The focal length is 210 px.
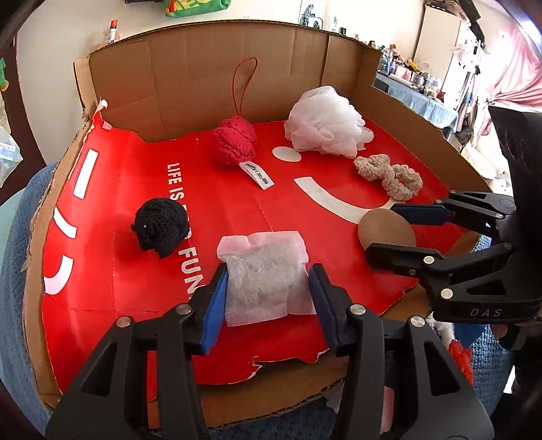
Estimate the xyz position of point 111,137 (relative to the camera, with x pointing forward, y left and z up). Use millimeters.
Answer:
(163, 165, 82)

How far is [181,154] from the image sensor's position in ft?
0.673

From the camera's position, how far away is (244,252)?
0.408ft

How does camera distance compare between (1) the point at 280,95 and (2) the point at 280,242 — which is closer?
(2) the point at 280,242

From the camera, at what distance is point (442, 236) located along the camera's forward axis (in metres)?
0.157

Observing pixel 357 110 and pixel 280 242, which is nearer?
pixel 280 242

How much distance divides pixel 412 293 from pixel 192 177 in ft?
0.669

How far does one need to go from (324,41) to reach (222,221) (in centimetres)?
25.3

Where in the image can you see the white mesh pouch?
(266, 274)

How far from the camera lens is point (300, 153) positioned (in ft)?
0.730

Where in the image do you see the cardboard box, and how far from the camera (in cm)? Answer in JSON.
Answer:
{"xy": [111, 257], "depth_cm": 10.6}

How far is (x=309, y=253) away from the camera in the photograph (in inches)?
5.53

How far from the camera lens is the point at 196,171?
18.8 centimetres

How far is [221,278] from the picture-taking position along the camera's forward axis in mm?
102

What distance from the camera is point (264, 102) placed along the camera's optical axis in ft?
0.779

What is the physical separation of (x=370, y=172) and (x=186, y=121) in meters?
0.213

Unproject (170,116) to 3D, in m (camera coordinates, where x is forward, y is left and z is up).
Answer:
(0.203, 0.113, 0.114)

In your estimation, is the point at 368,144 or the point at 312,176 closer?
the point at 312,176

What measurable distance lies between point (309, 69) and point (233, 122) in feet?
0.443
